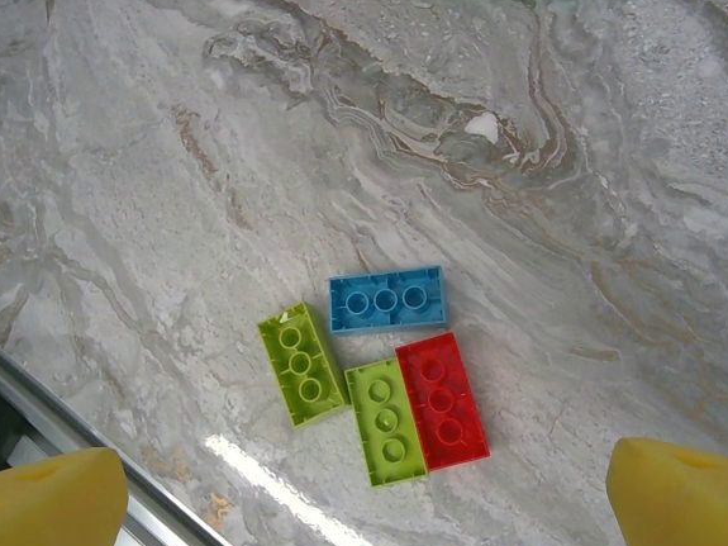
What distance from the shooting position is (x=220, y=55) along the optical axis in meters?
0.373

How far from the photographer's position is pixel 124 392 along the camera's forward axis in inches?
12.70

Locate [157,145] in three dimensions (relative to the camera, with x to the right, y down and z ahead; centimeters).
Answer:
(-15.3, -9.5, 36.6)

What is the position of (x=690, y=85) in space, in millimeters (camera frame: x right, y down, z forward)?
(186, -107, 281)

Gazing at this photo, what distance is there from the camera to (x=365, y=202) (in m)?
0.313

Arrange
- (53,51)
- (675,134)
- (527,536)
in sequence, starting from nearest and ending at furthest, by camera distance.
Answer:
(527,536) → (675,134) → (53,51)

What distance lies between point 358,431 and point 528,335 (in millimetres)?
106

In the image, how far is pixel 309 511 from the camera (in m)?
0.275

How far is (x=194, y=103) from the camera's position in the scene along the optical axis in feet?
1.207

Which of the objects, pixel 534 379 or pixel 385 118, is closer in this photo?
pixel 534 379

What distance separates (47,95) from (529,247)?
0.403 m

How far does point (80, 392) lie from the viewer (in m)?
0.331

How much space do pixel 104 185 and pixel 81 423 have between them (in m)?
0.173

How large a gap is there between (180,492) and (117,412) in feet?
0.229

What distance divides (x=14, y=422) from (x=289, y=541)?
0.685 ft

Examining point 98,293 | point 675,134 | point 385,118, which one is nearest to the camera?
point 675,134

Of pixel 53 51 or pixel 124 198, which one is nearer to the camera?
pixel 124 198

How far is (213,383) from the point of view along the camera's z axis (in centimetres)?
30.8

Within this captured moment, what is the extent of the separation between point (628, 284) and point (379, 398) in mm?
148

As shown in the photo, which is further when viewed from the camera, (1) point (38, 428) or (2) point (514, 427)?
(1) point (38, 428)

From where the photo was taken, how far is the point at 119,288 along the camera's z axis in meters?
0.344

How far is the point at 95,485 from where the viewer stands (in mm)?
84

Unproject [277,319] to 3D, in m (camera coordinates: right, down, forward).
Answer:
(-0.050, 0.027, 0.287)
